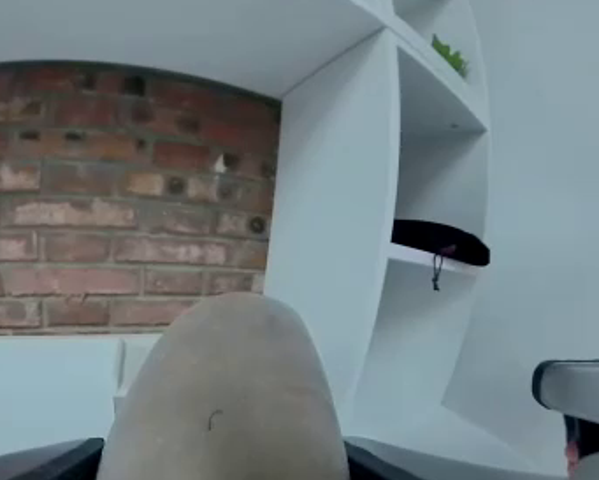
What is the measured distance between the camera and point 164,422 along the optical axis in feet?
0.163

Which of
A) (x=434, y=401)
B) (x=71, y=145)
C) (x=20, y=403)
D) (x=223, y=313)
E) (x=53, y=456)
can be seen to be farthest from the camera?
(x=434, y=401)

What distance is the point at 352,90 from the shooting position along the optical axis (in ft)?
1.098

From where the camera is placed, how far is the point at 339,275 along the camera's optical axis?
32.5 cm

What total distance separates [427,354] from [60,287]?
673 mm

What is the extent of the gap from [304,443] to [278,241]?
0.399 metres

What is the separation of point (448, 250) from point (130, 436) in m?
0.407

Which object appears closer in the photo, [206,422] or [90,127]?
[206,422]

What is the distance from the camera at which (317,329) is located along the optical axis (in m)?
0.340

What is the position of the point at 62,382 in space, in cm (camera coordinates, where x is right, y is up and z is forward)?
(-34.1, -19.8, 24.5)

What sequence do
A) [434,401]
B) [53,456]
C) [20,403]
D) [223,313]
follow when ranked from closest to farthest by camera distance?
1. [53,456]
2. [223,313]
3. [20,403]
4. [434,401]

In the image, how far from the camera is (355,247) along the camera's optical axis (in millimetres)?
311

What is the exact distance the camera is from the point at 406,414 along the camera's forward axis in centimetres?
45.6

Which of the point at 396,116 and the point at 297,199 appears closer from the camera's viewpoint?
the point at 396,116

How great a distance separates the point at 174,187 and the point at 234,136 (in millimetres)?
158

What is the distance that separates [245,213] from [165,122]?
22.6cm

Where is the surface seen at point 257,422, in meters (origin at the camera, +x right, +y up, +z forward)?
(-0.008, -0.045, 0.055)

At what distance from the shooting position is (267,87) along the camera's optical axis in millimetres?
440

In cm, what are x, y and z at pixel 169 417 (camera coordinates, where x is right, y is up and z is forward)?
(-3.1, -4.5, 5.1)

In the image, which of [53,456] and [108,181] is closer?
[53,456]

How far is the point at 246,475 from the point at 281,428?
16 millimetres

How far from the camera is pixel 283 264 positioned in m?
0.429

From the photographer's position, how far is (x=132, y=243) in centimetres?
39.9
